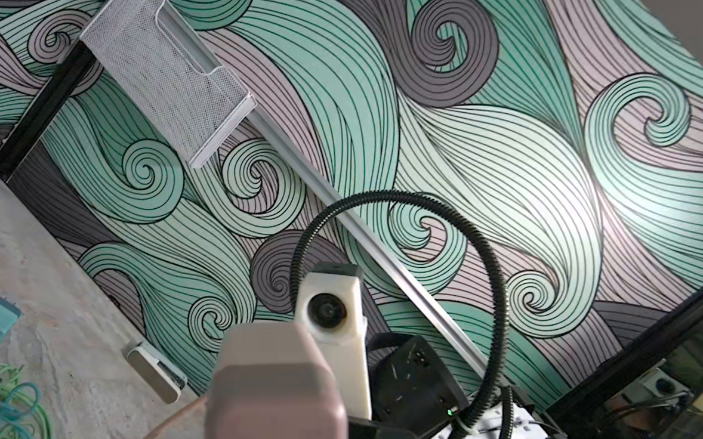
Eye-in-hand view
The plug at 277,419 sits 7.1 cm from the camera.
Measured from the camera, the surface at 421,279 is 75.7 cm away.
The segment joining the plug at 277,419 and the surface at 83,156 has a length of 82.2 cm.
